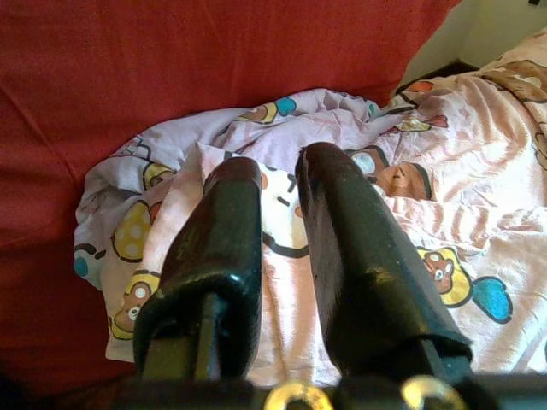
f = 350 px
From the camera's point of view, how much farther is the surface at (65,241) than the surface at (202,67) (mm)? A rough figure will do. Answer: approximately 81mm
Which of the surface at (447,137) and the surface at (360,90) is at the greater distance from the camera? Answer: the surface at (360,90)
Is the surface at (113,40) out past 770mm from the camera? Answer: nope
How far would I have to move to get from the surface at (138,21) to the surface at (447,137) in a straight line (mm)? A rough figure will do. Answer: approximately 464mm
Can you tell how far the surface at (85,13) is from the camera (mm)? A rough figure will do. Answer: approximately 282mm
